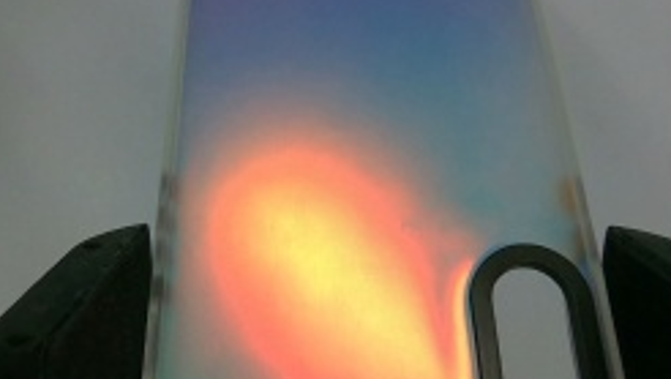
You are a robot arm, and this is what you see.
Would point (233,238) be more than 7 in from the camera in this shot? no
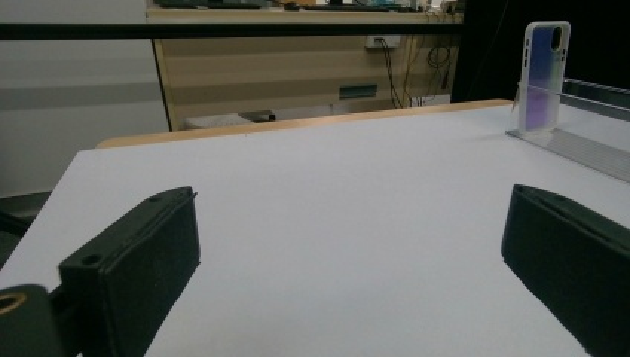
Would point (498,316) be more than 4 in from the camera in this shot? yes
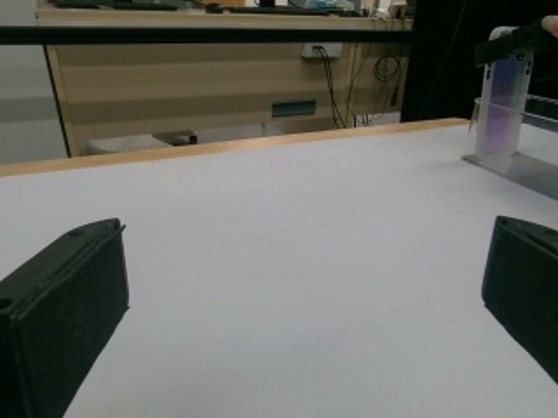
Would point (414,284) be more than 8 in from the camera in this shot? yes
